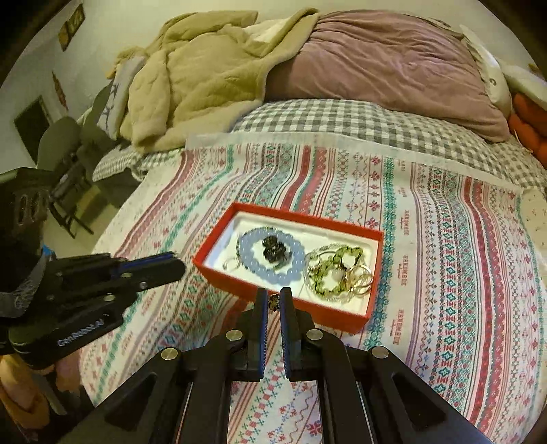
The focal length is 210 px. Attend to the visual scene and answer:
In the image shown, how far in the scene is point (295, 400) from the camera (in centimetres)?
15.9

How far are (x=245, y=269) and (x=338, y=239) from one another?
102mm

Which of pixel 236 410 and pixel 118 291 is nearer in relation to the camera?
pixel 118 291

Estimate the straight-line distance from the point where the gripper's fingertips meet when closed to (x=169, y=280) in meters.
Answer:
0.081

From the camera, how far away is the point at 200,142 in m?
0.428

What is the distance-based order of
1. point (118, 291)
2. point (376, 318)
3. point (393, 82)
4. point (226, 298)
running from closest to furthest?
point (118, 291), point (376, 318), point (226, 298), point (393, 82)

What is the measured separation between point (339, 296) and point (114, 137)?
3.189 ft

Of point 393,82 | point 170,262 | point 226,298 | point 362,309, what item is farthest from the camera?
point 393,82

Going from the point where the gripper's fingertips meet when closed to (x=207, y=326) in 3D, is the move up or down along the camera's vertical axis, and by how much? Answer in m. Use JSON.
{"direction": "down", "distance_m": 0.062}

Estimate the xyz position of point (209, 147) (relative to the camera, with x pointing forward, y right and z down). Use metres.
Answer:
(0.427, -0.147, -0.211)

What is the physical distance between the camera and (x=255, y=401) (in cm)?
16.2

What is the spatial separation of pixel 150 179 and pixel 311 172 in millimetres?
478

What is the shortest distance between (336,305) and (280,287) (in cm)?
5.6

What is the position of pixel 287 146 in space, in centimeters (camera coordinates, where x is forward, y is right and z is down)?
(36.5, 2.3, -17.5)

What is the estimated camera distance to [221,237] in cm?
24.1

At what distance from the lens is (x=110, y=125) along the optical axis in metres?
0.569

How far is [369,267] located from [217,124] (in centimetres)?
45.0

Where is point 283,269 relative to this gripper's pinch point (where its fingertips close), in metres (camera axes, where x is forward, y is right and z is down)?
(0.079, 0.008, -0.007)

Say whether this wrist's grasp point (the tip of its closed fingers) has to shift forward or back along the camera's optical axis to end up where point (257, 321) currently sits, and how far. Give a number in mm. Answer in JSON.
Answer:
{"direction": "back", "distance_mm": 41}

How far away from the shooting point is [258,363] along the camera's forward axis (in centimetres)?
6.9

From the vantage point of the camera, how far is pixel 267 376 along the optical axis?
178 mm

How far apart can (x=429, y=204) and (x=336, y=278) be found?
203mm

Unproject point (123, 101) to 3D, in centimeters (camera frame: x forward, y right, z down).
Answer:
(52.7, -58.9, -54.3)

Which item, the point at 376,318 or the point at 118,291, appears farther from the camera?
the point at 376,318

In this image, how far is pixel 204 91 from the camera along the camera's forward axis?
493mm

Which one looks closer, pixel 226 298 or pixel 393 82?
pixel 226 298

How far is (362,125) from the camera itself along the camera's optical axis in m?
0.345
